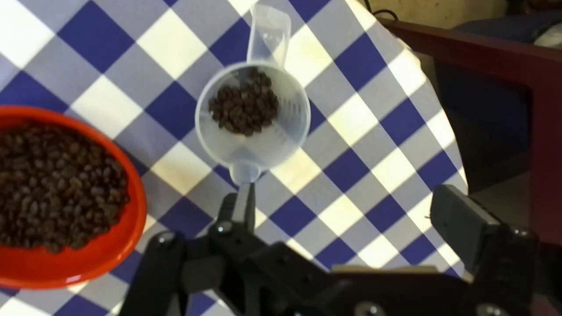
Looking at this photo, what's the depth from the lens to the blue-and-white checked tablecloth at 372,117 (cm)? About 34.4 cm.
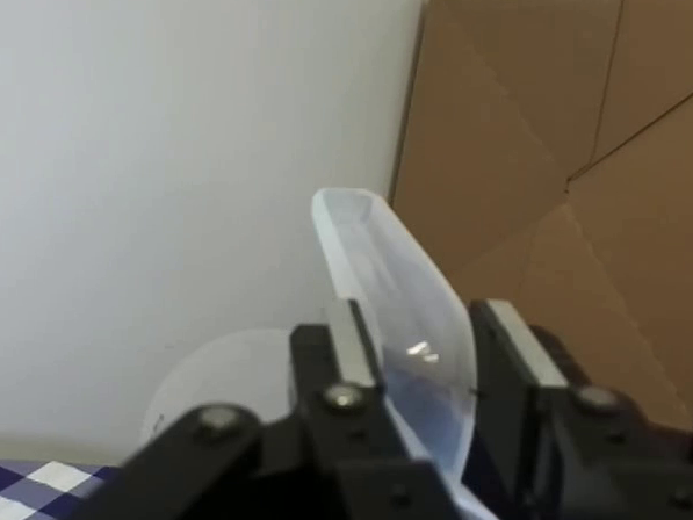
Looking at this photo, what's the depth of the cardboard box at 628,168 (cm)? About 114.6 cm.
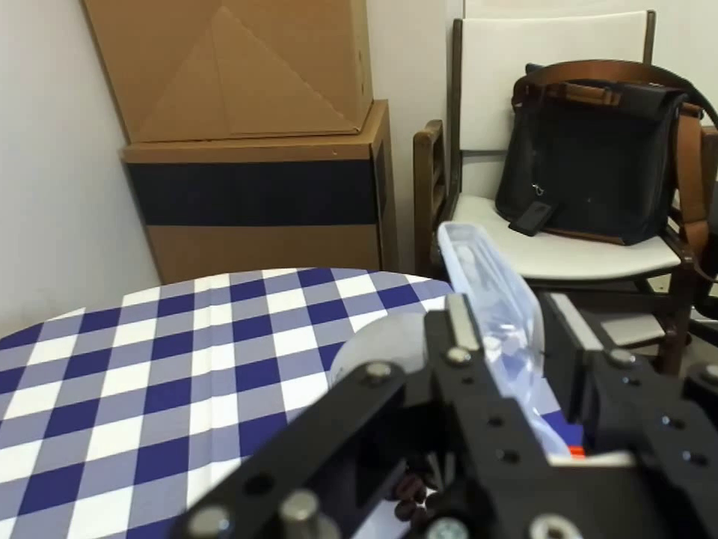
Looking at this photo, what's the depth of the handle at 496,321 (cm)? About 16.9 cm.
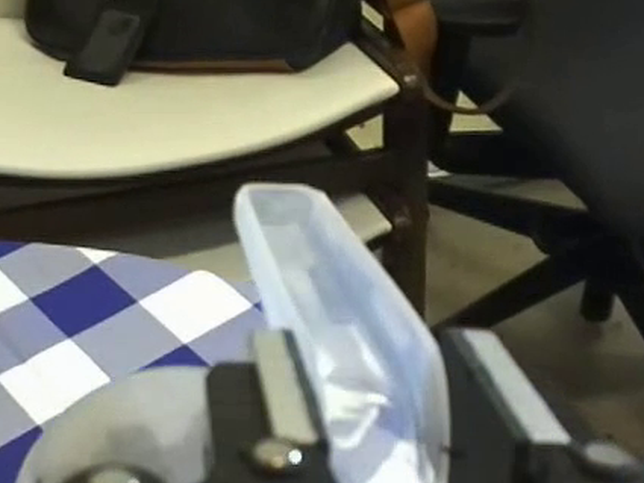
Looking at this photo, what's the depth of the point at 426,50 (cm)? About 119.1 cm.
